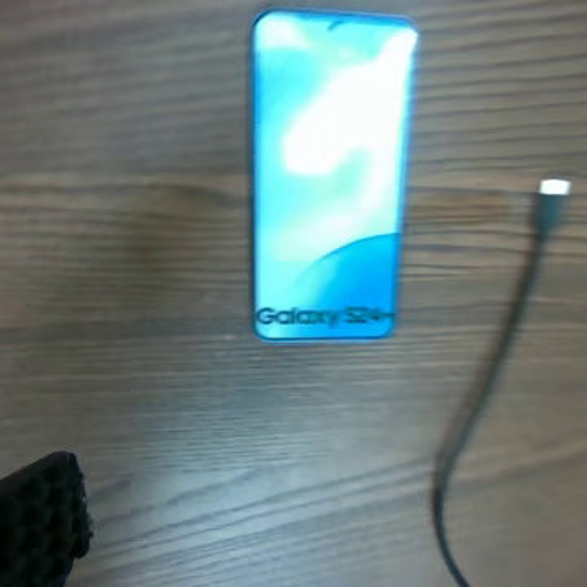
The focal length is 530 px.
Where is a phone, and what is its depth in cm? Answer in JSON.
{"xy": [333, 57], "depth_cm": 24.4}
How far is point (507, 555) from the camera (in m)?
0.34
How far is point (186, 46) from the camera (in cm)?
24.3
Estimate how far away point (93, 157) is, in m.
0.25
